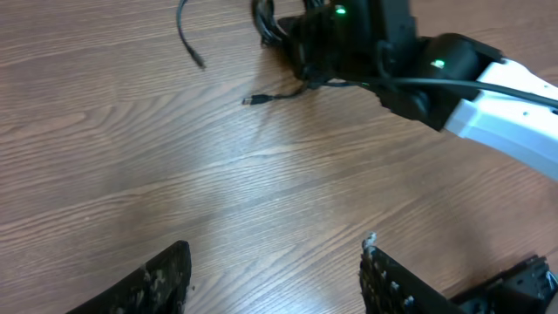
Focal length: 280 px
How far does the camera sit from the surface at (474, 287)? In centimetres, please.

About 54.7 cm.

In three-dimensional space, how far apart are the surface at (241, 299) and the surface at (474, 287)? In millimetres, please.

Looks like 453 mm.

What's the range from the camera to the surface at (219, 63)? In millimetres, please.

Looks like 455 mm.

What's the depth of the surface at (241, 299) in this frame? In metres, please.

About 0.437 m.

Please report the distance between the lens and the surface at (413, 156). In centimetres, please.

Its depth is about 53.4 cm.

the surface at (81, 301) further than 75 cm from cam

Nope.

